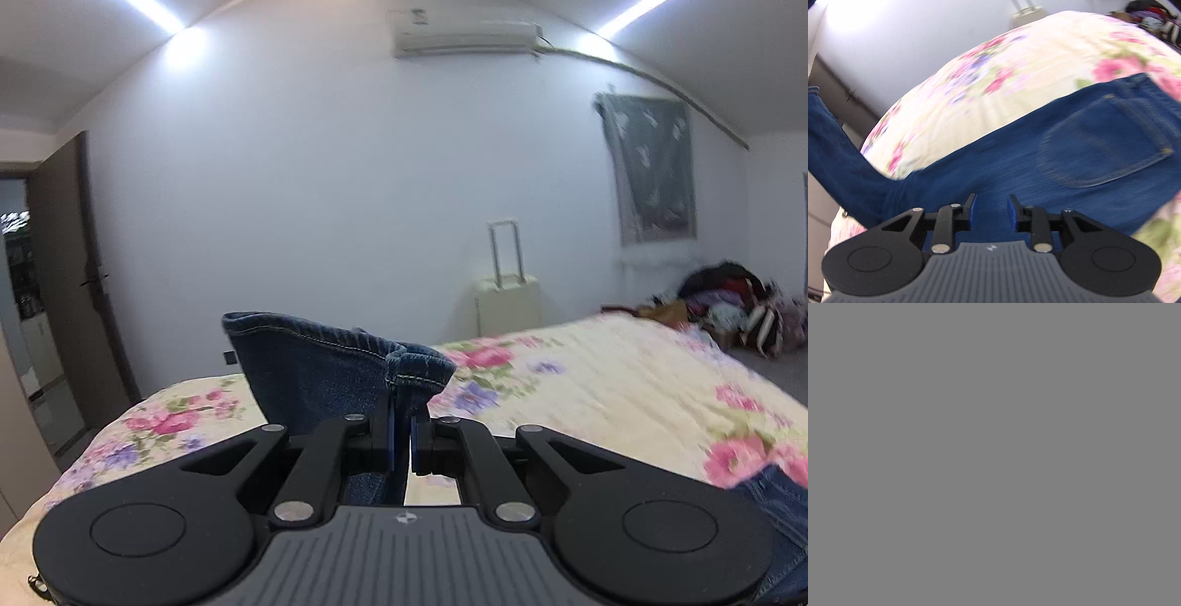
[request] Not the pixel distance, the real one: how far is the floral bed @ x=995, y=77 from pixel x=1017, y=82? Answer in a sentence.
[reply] It comes to 4.4 in.
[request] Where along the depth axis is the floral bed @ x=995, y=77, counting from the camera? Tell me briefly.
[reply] Somewhere near 19.9 in.
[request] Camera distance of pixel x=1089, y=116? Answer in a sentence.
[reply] That's 9.9 in.
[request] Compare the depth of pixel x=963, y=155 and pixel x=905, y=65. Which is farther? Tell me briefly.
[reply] Pixel x=905, y=65, by depth.
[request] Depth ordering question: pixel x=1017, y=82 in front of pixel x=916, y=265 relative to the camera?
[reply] No.
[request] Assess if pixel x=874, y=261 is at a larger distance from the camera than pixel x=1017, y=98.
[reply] No.
